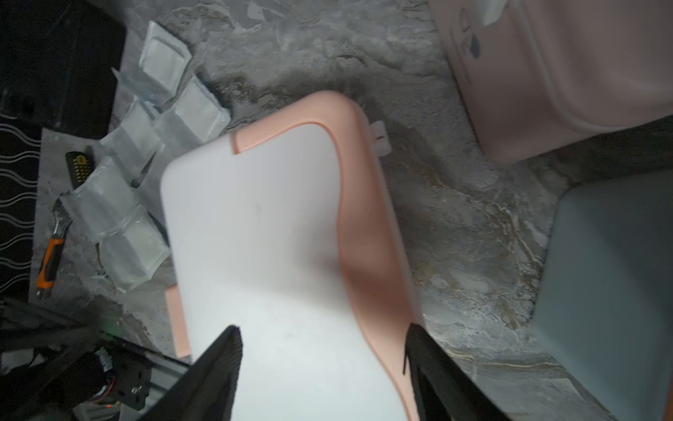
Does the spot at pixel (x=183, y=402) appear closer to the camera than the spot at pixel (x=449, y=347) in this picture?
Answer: yep
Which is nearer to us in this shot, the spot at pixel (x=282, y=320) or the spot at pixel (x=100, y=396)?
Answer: the spot at pixel (x=282, y=320)
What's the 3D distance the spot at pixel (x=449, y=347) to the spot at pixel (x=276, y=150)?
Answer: approx. 10.4 inches
